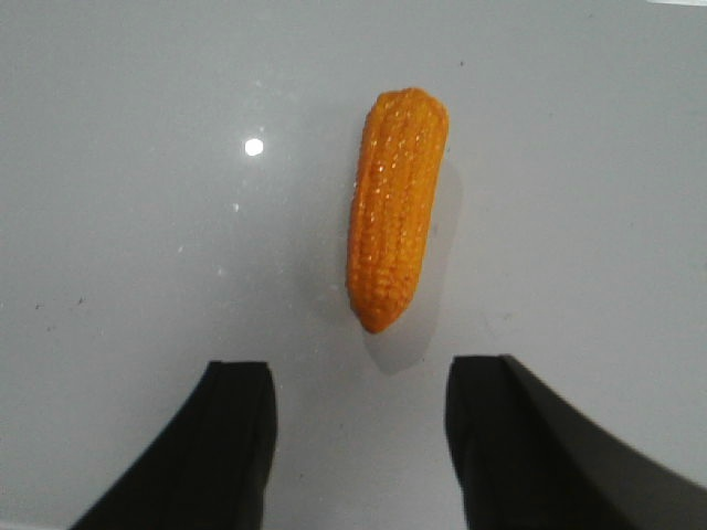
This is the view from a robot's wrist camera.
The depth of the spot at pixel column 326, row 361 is 28.8 centimetres.
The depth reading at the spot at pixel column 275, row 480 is 26.8 centimetres.
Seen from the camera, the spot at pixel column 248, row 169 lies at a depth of 32.9 centimetres.
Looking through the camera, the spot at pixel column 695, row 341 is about 28.5 centimetres away.
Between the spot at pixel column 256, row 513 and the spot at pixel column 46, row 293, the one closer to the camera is the spot at pixel column 256, row 513.
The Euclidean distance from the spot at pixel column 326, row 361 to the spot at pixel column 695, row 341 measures 19.2 centimetres.
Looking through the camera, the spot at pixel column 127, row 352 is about 29.3 centimetres away.
